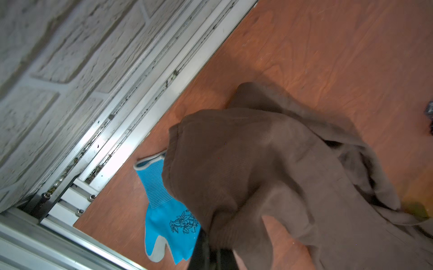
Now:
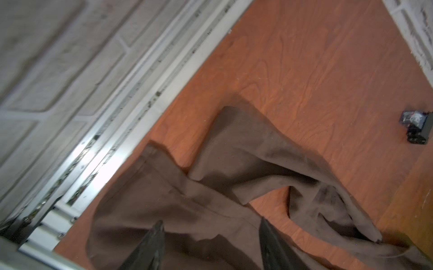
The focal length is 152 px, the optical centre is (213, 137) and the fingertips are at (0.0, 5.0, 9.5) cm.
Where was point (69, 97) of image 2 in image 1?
[90, 69]
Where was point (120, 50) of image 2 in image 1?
[141, 20]
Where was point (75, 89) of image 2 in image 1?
[95, 61]
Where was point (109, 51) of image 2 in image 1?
[131, 19]
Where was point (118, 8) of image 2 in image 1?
out of view
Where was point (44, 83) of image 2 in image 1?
[68, 50]
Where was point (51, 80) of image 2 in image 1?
[74, 47]
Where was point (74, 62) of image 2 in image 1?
[97, 29]
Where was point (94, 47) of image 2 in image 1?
[117, 13]
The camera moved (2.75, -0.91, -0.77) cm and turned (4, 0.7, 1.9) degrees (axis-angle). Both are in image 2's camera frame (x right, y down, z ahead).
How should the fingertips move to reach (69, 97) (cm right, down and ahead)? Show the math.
Match in image 1: (90, 69)
Lens distortion: small
With the camera's turn undone = (90, 69) rotated by (-4, -0.7, -1.9) degrees = (88, 85)
Parallax in x = 88 - 69 = 19 px
Pixels from centre = 88 - 213 = -125 px
Depth = (focal length · move right - pixels from centre · move ahead) / parallax = (152 · 2.75 - (-125) · (-0.77)) / 19 = (418 - 96.25) / 19 = 321.75 / 19 = 16.9 cm
Right of the camera ≈ -16.1 cm
Down from the camera ≈ -4.3 cm
From the fingertips = (right, down, depth) - fingertips = (-16.1, -4.3, 16.9) - (0.0, 5.0, 9.5) = (-16.1, -9.3, 7.4) cm
Between the fingers? no
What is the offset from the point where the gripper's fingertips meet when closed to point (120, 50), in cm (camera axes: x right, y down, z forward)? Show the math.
Match in image 1: (141, 20)
Lens distortion: small
With the camera's turn undone = (141, 20) rotated by (-4, -0.7, -1.9) degrees = (139, 38)
Parallax in x = 139 - 120 = 19 px
Pixels from centre = 139 - 213 = -74 px
Depth = (focal length · move right - pixels from centre · move ahead) / parallax = (152 · 2.75 - (-74) · (-0.77)) / 19 = (418 - 56.98) / 19 = 361.02 / 19 = 19.0 cm
Right of the camera ≈ -11.7 cm
Down from the camera ≈ -10.3 cm
From the fingertips = (right, down, depth) - fingertips = (-11.7, -10.3, 19.0) - (0.0, 5.0, 9.5) = (-11.7, -15.3, 9.5) cm
Between the fingers? no
